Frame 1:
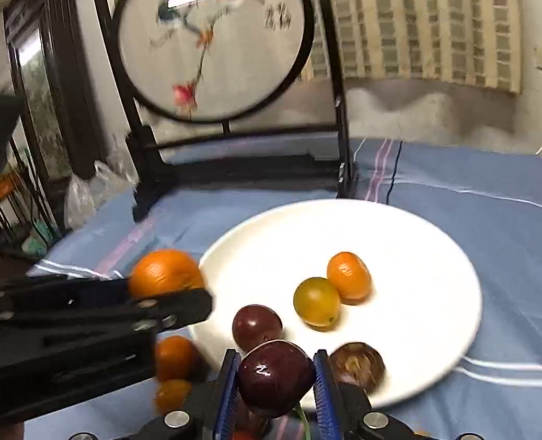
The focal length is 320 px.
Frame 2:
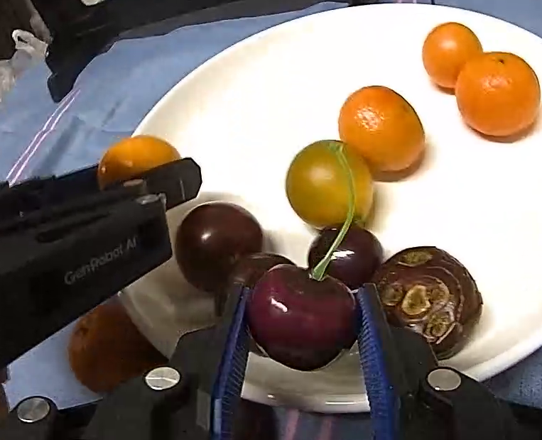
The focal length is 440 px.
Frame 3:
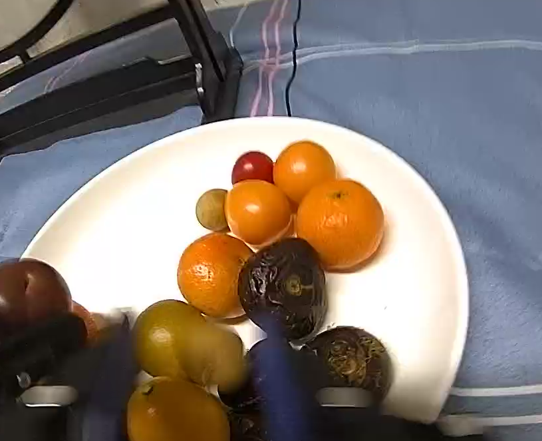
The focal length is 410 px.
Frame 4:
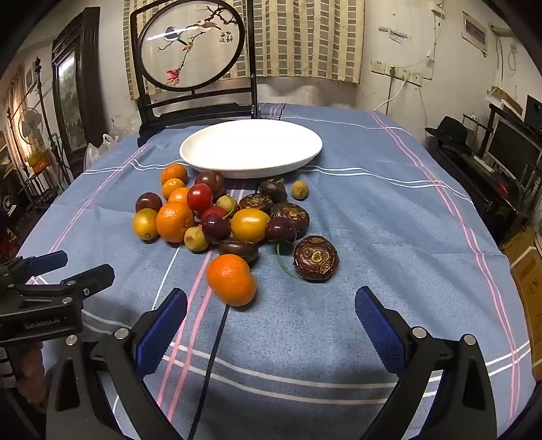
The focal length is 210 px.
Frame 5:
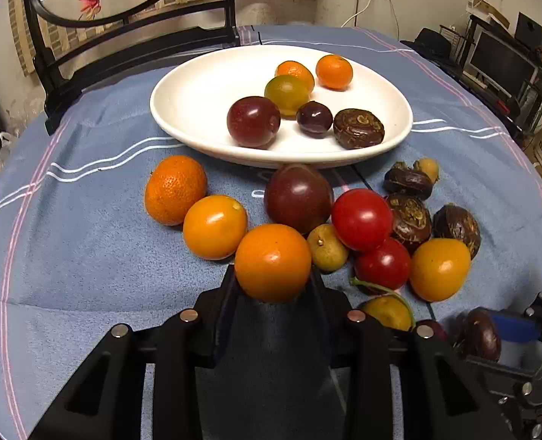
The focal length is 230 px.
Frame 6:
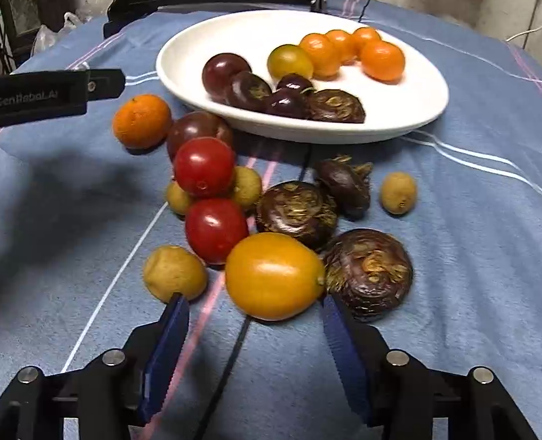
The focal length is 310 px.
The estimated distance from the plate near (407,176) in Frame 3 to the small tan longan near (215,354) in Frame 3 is 13 cm.
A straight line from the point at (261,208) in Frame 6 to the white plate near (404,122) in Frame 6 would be 10 cm long.
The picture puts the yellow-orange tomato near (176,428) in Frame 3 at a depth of 12 cm.
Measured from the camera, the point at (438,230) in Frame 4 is 21 cm away.
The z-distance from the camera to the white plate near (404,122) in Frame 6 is 17 cm.
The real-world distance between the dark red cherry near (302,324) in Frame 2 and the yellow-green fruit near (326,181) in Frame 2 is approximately 8 cm.
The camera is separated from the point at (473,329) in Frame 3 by 17 cm.
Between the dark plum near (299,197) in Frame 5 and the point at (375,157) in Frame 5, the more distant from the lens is the point at (375,157) in Frame 5.
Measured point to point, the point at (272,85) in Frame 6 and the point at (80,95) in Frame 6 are 18 cm apart.
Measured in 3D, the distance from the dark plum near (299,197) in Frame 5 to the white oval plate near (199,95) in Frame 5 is 18 cm.
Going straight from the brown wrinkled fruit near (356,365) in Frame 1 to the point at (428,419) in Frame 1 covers 7 cm.
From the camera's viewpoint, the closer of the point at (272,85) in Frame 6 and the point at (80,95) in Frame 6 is the point at (80,95) in Frame 6.
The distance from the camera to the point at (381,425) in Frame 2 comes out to 8 cm.
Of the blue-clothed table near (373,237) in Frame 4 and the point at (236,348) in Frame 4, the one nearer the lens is the point at (236,348) in Frame 4.
